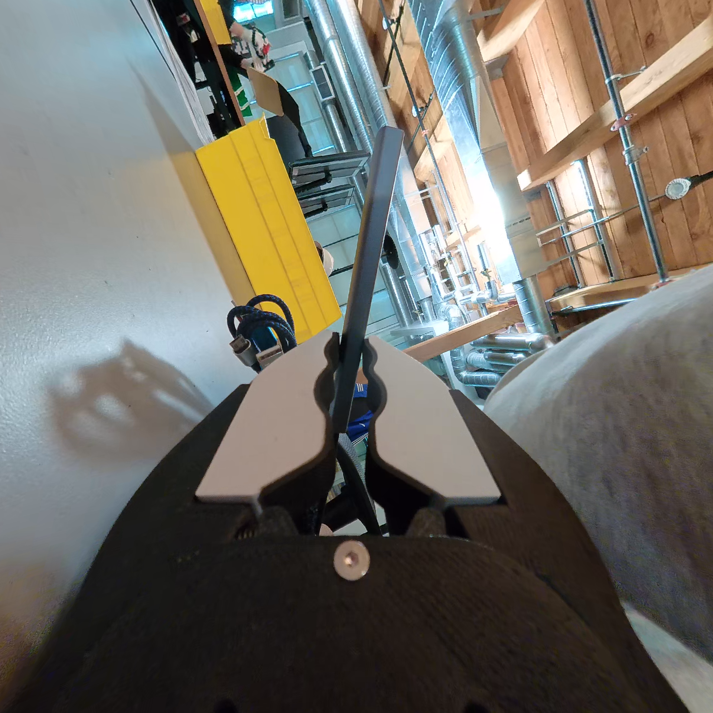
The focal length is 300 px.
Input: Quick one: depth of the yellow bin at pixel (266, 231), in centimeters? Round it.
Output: Roughly 41 centimeters.
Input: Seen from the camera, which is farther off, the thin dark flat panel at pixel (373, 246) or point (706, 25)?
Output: Point (706, 25).
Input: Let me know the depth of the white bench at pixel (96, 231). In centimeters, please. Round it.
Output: Roughly 11 centimeters.
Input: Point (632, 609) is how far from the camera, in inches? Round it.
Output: Roughly 5 inches.
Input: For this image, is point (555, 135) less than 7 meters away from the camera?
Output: Yes.
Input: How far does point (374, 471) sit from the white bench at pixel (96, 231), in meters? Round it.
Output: Roughly 0.14 meters.
